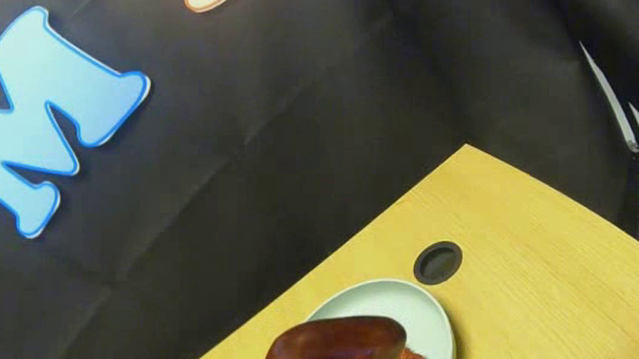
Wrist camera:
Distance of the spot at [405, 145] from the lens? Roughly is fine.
Around 21 inches

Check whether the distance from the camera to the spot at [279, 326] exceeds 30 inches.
No

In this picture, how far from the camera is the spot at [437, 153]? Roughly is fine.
Around 22 inches

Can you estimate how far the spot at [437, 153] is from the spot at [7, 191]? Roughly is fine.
Around 27 inches

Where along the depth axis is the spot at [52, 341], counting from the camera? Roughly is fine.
Around 22 inches

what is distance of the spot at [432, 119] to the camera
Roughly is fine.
Around 21 inches

